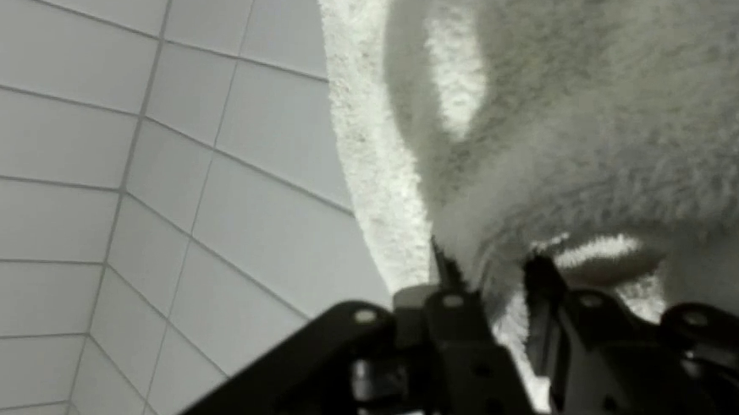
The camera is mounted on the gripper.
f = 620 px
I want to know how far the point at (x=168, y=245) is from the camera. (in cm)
52.2 cm
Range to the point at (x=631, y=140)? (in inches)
5.0 in
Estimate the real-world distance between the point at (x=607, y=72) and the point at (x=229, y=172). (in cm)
37.0 cm
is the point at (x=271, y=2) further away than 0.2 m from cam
Yes
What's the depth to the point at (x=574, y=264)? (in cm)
14.8 cm
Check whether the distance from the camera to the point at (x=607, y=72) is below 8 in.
Yes
